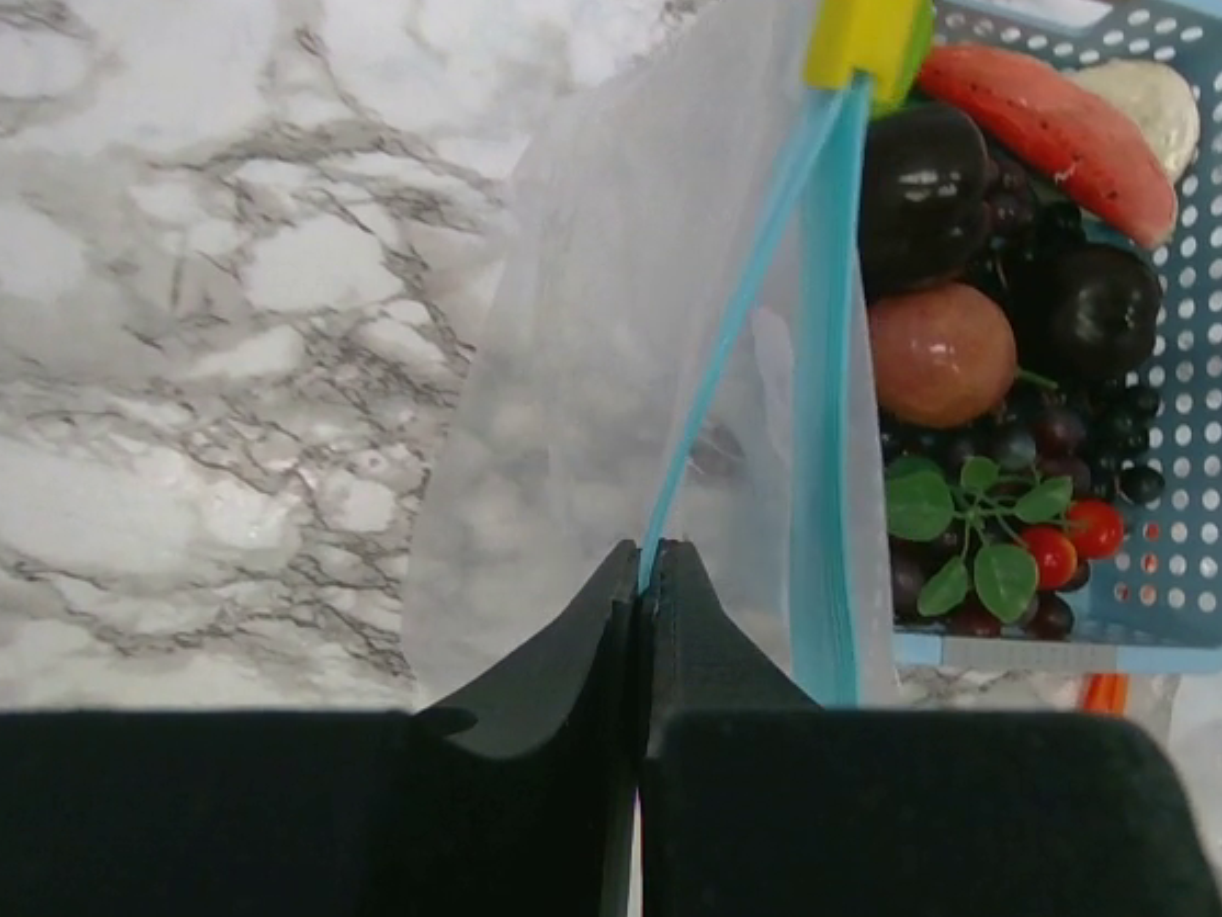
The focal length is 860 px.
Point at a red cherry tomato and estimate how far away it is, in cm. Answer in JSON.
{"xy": [1095, 527], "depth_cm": 34.3}
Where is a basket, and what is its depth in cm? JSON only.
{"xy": [1159, 610], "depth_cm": 39.0}
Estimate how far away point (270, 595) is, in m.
0.333
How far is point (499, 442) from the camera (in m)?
0.361
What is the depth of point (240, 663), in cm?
32.9
